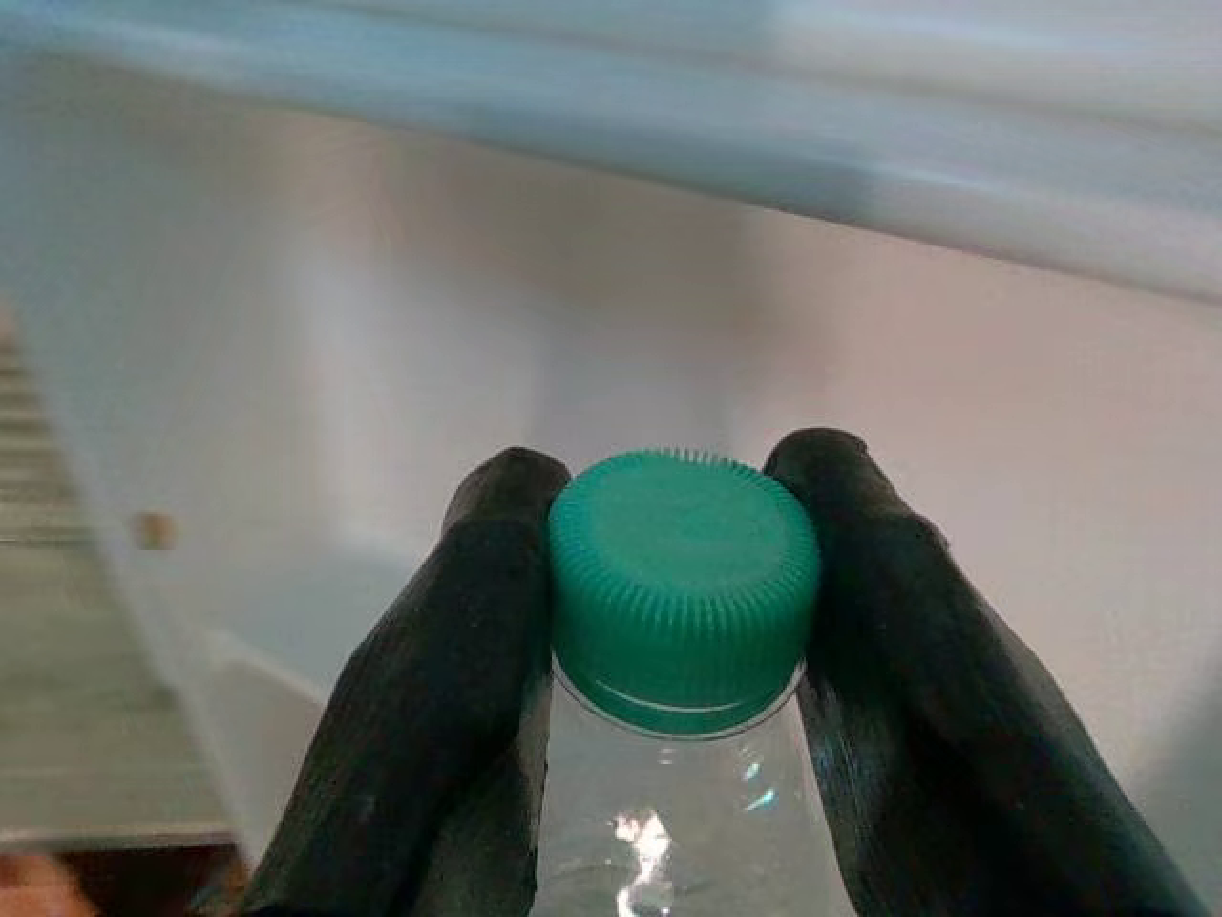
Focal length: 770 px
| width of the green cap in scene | 0.025 metres |
